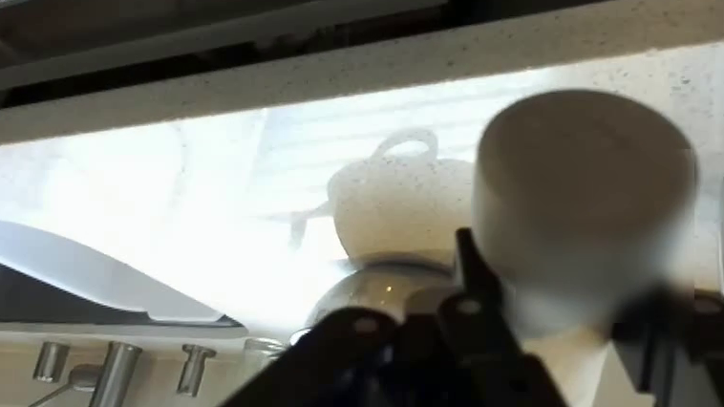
Q1. closest to cam between pixel (387, 267) and pixel (31, 287)?
A1. pixel (387, 267)

Q2. What's the 3D distance pixel (227, 321) to pixel (165, 249)? Measure in centimetres. Round it. Say it as you would aloud.
A2. thirty-six centimetres

Q3. Kindly provide the distance between pixel (501, 32) and pixel (387, 267). Measure in centimetres. Round it. Say it as you would aloud.
A3. thirty centimetres

Q4. Tell me the depth offset from pixel (405, 392) to pixel (501, 32). Measure in centimetres. Round it. Say it as you would aloud.
A4. twenty-two centimetres

Q5. i need the depth for pixel (227, 321)
Measure in centimetres. Round it. Say it as you would aloud.
A5. one hundred three centimetres

Q6. How far off is pixel (165, 249) from whoever took this picture? Measure in centimetres. Round it. Say it as you would aloud.
A6. sixty-nine centimetres

Q7. dist pixel (405, 392) to pixel (666, 285)? Measure in centimetres. Round it. Say it as you would aloud.
A7. six centimetres

